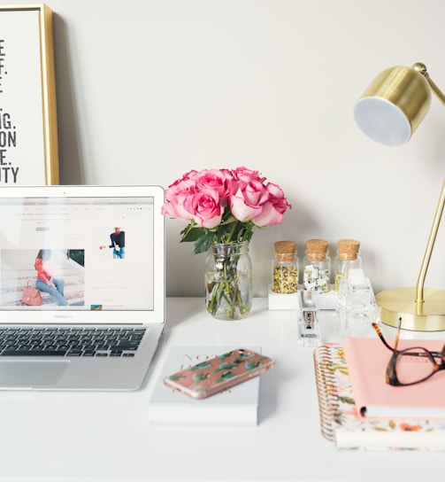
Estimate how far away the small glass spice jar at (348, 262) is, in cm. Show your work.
Edge pixels: (338, 241), (337, 290)
Real size: about 9.8 cm
Size in the image = sqrt((338 - 337)^2 + (290 - 241)^2) = 49 px
Focal length: about 590 px
Depth = focal length * real size / size in the image = 590 * 9.8 / 49 = 118.0 cm
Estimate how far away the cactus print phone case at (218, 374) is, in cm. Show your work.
Edge pixels: (177, 391), (265, 356)
Real size: about 13.3 cm
Size in the image = sqrt((265 - 177)^2 + (391 - 356)^2) = 95 px
Depth = focal length * real size / size in the image = 590 * 13.3 / 95 = 82.6 cm
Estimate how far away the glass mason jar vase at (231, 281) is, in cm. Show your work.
Edge pixels: (228, 243), (228, 320)
Real size: about 15.0 cm
Size in the image = 320 - 243 = 77 px
Depth = focal length * real size / size in the image = 590 * 15.0 / 77 = 114.9 cm
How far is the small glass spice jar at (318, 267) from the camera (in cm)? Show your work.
Edge pixels: (313, 239), (312, 296)
Real size: about 11.7 cm
Size in the image = sqrt((313 - 312)^2 + (296 - 239)^2) = 57 px
Depth = focal length * real size / size in the image = 590 * 11.7 / 57 = 121.1 cm
